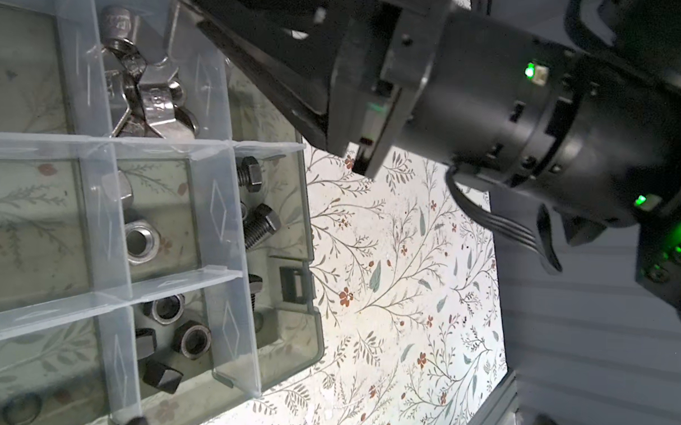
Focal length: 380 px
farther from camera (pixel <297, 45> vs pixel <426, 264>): pixel <426, 264>
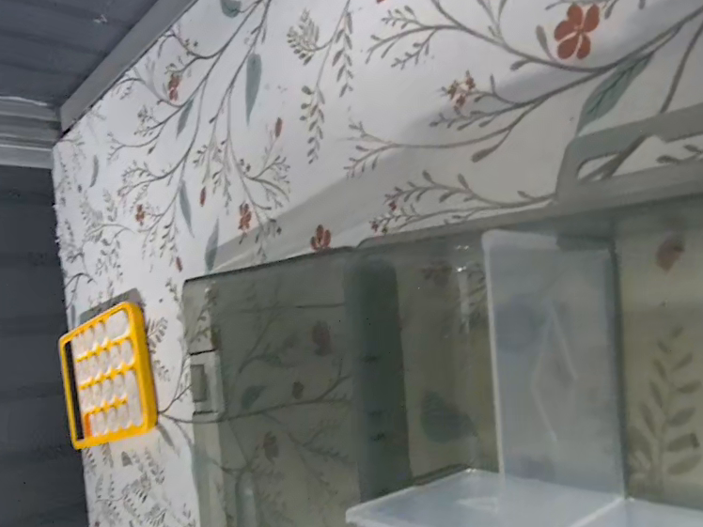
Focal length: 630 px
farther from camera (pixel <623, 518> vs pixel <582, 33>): pixel <582, 33>
